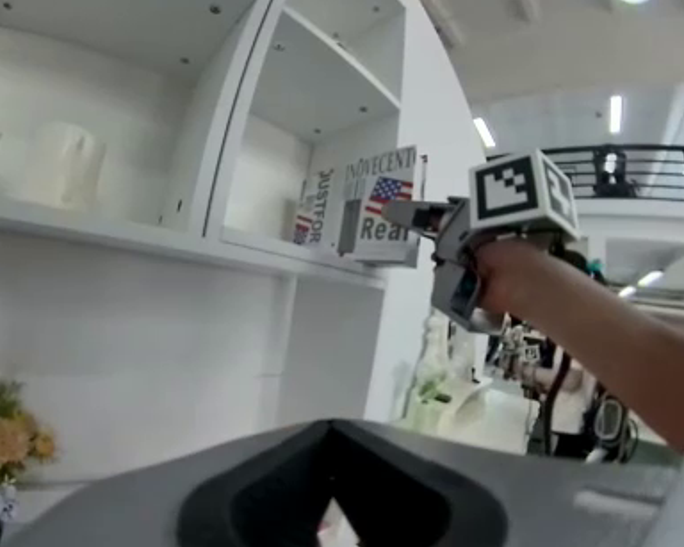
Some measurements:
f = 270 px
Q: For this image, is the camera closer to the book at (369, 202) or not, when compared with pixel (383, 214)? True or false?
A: False
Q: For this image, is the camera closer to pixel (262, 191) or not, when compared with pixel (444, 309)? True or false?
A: False
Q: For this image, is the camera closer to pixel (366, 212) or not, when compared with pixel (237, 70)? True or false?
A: False
